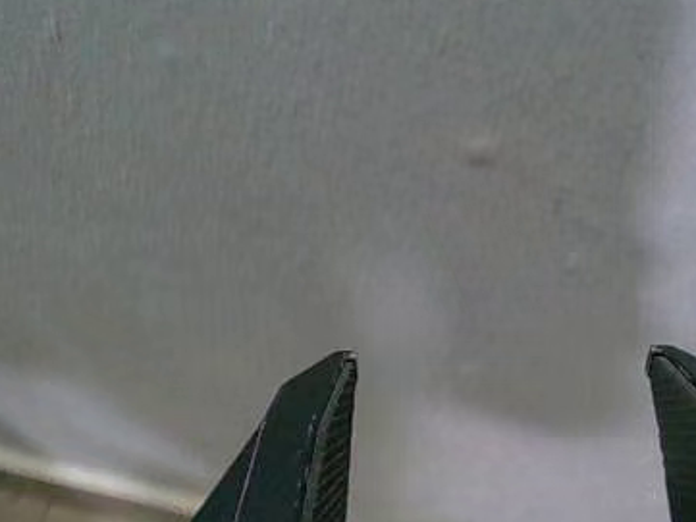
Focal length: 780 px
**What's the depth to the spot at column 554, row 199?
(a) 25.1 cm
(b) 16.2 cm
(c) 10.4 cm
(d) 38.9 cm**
a

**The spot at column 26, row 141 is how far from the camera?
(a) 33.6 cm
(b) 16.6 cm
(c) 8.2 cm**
a

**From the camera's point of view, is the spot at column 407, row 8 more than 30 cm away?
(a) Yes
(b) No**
b

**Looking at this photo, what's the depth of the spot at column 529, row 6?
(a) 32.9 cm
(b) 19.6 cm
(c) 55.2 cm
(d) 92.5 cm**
b

